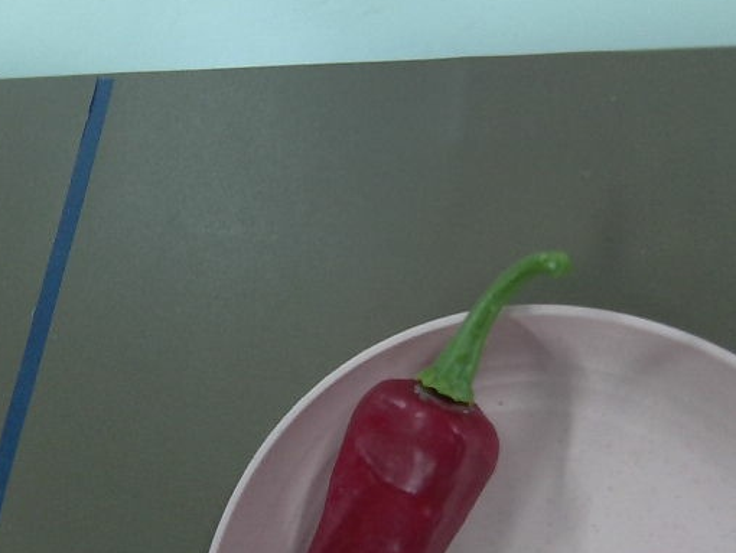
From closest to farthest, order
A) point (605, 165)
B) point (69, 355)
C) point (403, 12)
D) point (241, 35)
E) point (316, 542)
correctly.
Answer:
point (316, 542), point (605, 165), point (69, 355), point (403, 12), point (241, 35)

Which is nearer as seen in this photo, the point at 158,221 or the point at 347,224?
the point at 347,224

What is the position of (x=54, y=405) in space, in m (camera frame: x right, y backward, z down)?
(-0.131, -0.278, 0.054)

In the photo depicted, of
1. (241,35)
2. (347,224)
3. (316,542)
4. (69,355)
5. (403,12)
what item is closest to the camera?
(316,542)

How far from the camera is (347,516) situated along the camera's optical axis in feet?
0.604

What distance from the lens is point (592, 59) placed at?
23.6 centimetres

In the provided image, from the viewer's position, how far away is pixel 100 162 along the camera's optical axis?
0.303 m

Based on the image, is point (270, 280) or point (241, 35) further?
point (241, 35)

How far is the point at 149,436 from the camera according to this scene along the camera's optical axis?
10.20 inches

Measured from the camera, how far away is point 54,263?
29.7cm

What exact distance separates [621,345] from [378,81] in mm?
139

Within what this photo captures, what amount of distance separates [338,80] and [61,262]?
0.477 ft

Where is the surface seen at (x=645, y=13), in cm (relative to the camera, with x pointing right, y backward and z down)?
(14.2, -34.4, -13.4)

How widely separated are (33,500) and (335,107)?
0.200 m

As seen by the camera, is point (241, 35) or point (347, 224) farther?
point (241, 35)

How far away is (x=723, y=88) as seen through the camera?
0.218 metres

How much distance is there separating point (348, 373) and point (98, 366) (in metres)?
0.128

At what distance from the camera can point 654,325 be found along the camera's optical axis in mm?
181

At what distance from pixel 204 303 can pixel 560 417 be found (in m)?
0.142

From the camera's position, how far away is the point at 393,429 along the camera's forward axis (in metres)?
0.183

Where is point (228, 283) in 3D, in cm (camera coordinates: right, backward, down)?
(-5.5, -26.4, 0.3)

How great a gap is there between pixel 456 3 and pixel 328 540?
0.308 metres

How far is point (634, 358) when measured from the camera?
0.619ft
